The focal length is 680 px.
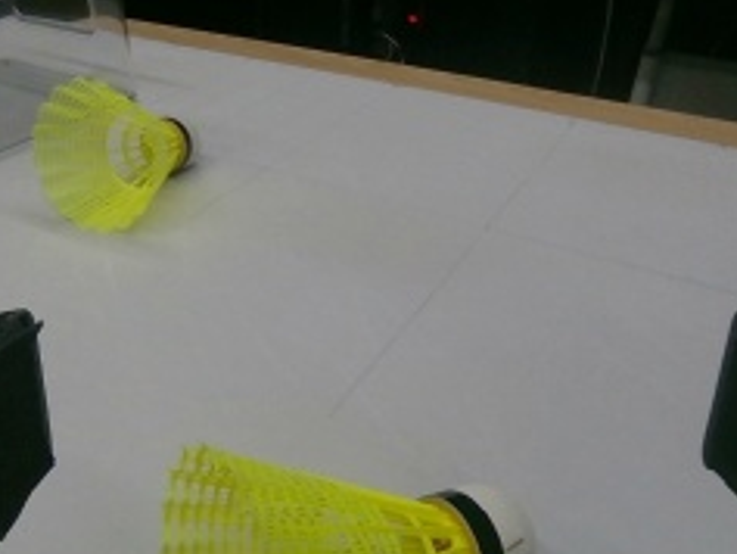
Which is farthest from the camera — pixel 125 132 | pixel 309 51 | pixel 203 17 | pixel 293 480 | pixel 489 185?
pixel 203 17

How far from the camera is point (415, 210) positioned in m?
0.315

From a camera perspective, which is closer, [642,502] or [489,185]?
[642,502]

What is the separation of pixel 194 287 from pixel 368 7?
1636mm

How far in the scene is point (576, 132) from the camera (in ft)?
1.292

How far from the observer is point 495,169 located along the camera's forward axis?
35.2 centimetres

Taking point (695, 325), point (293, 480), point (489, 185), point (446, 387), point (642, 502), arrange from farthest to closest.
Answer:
point (489, 185), point (695, 325), point (446, 387), point (642, 502), point (293, 480)

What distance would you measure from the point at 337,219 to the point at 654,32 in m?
1.345

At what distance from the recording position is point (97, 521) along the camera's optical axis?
173mm

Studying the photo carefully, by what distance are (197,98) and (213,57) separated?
0.264 feet

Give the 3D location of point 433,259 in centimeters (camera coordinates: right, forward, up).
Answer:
(2.6, 28.2, 0.7)

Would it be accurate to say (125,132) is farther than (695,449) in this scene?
Yes

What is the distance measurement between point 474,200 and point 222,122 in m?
0.160

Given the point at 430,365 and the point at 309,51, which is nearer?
the point at 430,365

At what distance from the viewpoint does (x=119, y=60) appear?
0.395 metres

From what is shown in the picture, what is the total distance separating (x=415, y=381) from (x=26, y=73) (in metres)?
0.270

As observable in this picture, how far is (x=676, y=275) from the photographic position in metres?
0.280

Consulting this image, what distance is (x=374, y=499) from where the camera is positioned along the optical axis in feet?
0.448

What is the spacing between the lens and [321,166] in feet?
1.151

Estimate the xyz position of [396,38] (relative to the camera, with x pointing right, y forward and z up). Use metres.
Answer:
(0.067, 1.766, 0.604)

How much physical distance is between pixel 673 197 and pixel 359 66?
0.782ft

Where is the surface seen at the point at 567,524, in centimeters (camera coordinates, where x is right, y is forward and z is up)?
(5.3, 18.0, -6.6)

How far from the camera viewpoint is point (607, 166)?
360 mm
